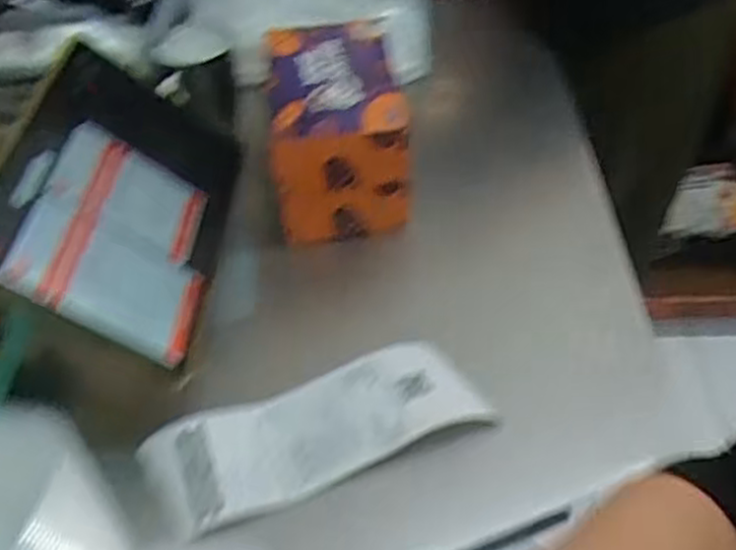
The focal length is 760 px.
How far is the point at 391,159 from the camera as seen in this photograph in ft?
2.027

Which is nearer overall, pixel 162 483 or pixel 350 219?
pixel 162 483

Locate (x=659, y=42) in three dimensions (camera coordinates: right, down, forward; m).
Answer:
(0.467, -0.372, 1.201)

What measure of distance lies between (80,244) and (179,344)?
95mm

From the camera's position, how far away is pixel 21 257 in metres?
0.467

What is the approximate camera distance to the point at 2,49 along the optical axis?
81.6cm

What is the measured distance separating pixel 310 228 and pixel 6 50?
427 mm

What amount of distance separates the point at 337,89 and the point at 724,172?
4.180ft

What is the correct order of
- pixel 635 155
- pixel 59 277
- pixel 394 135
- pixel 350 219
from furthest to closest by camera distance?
pixel 635 155 > pixel 350 219 > pixel 394 135 > pixel 59 277

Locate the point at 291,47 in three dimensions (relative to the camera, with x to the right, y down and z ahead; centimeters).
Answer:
(-7.2, -21.3, 69.5)

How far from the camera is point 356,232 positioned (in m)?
0.671

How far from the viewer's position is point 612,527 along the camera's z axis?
32.0 cm

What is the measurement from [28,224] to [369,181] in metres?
0.270

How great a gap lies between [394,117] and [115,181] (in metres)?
0.220

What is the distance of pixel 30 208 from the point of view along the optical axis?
488 mm

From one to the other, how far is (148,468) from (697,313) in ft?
4.547

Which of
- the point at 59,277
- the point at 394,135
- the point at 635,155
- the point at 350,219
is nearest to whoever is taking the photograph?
the point at 59,277

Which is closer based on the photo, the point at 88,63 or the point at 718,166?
the point at 88,63

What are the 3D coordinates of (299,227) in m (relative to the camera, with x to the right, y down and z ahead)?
(-0.060, -0.041, 0.658)

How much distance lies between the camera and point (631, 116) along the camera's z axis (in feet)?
4.583

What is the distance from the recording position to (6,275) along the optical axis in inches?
17.91

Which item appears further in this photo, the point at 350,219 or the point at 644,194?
the point at 644,194

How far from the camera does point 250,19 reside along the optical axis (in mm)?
985
